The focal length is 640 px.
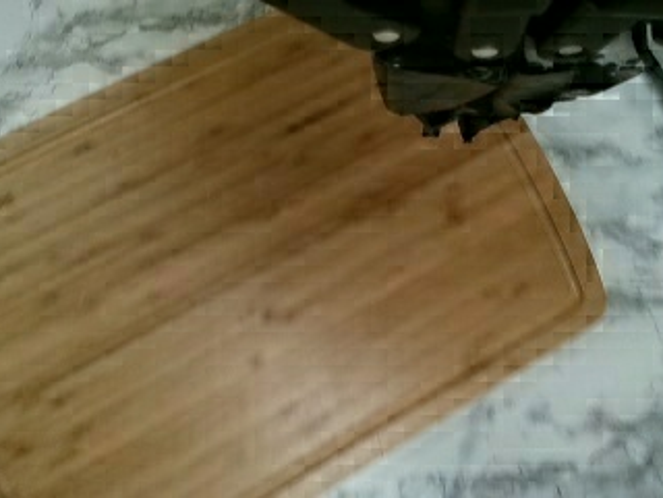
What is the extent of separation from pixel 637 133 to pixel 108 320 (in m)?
0.395

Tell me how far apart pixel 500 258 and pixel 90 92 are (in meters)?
0.309

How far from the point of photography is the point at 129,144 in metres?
0.432

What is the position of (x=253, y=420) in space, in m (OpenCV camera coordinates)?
(-0.049, 0.107, 0.402)

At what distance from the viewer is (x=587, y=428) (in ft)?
1.383

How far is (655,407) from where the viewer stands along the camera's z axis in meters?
0.427

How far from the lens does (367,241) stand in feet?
1.403

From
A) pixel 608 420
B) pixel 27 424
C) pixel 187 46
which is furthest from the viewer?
pixel 187 46

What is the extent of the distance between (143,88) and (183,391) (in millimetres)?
206

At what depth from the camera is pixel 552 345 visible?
1.404 feet

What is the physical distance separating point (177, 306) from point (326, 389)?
109 millimetres

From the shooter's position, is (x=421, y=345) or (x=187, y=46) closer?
(x=421, y=345)

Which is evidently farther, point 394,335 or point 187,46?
point 187,46

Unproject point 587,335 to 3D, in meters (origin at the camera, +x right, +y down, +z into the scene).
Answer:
(0.174, 0.059, 0.435)

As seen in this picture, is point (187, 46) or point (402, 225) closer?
point (402, 225)

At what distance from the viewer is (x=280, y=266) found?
42.1cm

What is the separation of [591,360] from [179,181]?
30.2 centimetres

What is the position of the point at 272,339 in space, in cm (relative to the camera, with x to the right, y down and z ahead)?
(-3.8, 5.8, 41.2)

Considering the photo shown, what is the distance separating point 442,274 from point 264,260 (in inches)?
4.69

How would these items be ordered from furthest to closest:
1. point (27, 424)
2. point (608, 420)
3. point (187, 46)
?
1. point (187, 46)
2. point (608, 420)
3. point (27, 424)

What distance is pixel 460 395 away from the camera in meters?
0.416

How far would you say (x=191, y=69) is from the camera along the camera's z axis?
17.53 inches

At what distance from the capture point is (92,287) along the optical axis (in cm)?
41.3
